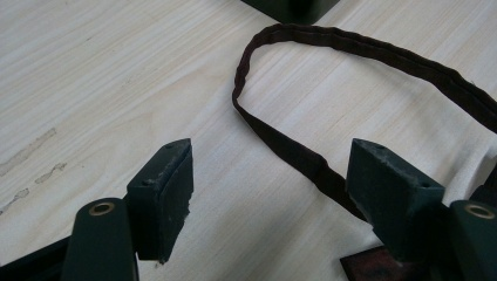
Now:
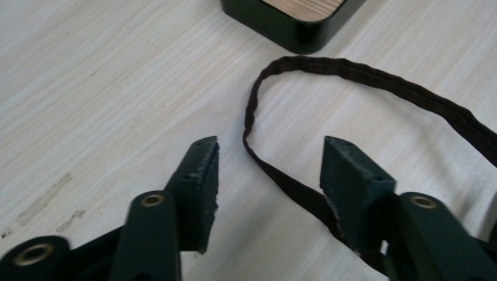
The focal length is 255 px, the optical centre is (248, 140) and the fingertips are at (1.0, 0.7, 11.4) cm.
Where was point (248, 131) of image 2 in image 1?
[238, 91]
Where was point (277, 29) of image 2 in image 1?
[271, 3]
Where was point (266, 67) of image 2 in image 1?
[259, 32]
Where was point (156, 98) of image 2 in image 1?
[149, 62]
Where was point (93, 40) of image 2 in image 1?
[91, 9]
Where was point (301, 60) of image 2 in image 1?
[294, 28]
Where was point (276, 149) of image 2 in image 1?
[265, 110]
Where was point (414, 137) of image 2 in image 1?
[403, 103]
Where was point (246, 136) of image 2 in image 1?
[237, 96]
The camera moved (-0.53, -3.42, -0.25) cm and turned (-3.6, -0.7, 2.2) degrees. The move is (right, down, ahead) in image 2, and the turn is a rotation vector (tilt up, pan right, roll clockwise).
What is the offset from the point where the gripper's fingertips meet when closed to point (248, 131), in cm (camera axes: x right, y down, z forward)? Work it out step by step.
Match in image 1: (238, 91)
Lens distortion: small
With the camera's turn undone = (238, 91) rotated by (3.6, 0.7, -2.2) degrees = (239, 75)
Parallax in y = 75 - 131 = -56 px
Pixels from centre = 75 - 140 = -65 px
Depth = (focal length * move down - pixels from centre * move ahead) / parallax = (255 * (-3.42) - (-65) * (-0.25)) / (-56) = (-872.1 - 16.25) / (-56) = -888.35 / (-56) = 15.9 cm
Right of the camera = (x - centre x) * depth / focal length = (248 - 248) * 15.9 / 255 = 0.0 cm
Down from the camera = (y - centre y) * depth / focal length = (131 - 140) * 15.9 / 255 = -0.6 cm
From the fingertips = (right, down, depth) - fingertips = (0.0, -0.6, 15.9) - (1.0, 0.7, 11.4) = (-1.0, -1.3, 4.5) cm
Between the fingers? no
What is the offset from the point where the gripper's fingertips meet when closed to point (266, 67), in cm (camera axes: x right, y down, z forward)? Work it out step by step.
Match in image 1: (259, 32)
Lens distortion: small
With the camera's turn undone = (259, 32) rotated by (3.6, 0.7, -2.2) degrees = (258, 12)
Parallax in y = 12 - 67 = -55 px
Pixels from centre = 12 - 140 = -128 px
Depth = (focal length * move down - pixels from centre * move ahead) / parallax = (255 * (-3.42) - (-128) * (-0.25)) / (-55) = (-872.1 - 32) / (-55) = -904.1 / (-55) = 16.4 cm
Right of the camera = (x - centre x) * depth / focal length = (266 - 248) * 16.4 / 255 = 1.2 cm
Down from the camera = (y - centre y) * depth / focal length = (67 - 140) * 16.4 / 255 = -4.7 cm
From the fingertips = (right, down, depth) - fingertips = (1.2, -4.7, 16.4) - (1.0, 0.7, 11.4) = (0.2, -5.4, 5.0) cm
Between the fingers? no
